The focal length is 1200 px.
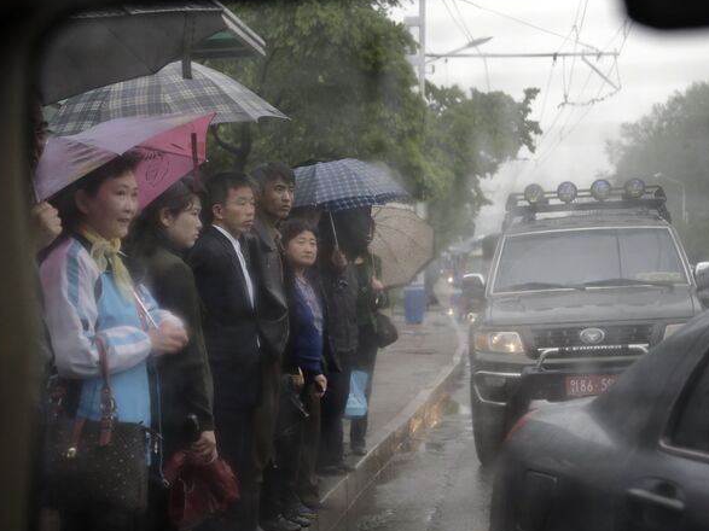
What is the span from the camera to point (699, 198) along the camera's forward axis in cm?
3568

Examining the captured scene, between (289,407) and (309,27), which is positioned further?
(309,27)

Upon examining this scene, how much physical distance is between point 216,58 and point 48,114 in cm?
129

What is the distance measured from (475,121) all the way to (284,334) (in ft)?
58.4

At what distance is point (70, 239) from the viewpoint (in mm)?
4296

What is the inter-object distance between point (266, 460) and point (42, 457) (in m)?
2.09

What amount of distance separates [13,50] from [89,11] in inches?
12.5

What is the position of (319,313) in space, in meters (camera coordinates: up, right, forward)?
(-0.28, -0.21, 7.09)

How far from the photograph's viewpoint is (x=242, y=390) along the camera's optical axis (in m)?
5.69

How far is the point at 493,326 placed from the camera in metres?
8.41

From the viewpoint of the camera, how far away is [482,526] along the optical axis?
276 inches

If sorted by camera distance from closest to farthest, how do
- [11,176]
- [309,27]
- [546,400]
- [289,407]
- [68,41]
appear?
[11,176], [68,41], [289,407], [546,400], [309,27]

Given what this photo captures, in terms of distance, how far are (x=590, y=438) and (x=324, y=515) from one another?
360cm

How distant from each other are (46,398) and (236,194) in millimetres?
2112

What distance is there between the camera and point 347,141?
43.7 feet

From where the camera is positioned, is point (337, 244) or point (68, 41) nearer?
point (68, 41)

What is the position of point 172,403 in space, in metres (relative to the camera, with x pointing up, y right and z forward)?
(-0.55, -0.73, 4.85)

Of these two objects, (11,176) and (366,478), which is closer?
(11,176)

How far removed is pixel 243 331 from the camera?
18.6ft

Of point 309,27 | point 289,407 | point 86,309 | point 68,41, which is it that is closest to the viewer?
point 86,309

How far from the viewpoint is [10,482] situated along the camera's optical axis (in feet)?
10.5

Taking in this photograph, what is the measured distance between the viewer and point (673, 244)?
9.06m

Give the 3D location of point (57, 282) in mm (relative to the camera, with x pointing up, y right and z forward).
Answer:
(-60, -1007, 4123)
